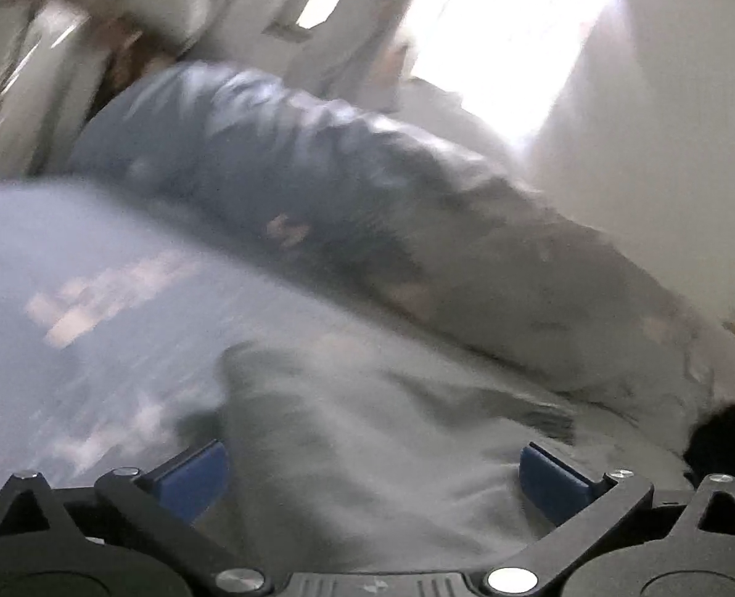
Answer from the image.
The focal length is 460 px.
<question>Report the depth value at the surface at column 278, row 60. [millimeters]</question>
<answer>1264 millimeters</answer>
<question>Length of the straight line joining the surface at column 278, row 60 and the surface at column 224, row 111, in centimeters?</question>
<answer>70.7 centimeters</answer>
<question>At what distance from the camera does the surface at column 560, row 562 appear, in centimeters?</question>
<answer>6.0 centimeters</answer>
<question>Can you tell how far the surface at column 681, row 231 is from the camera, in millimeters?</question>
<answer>1309 millimeters</answer>
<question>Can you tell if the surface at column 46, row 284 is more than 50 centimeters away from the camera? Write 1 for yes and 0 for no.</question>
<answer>0</answer>
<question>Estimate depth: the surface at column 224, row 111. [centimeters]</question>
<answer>69.6 centimeters</answer>
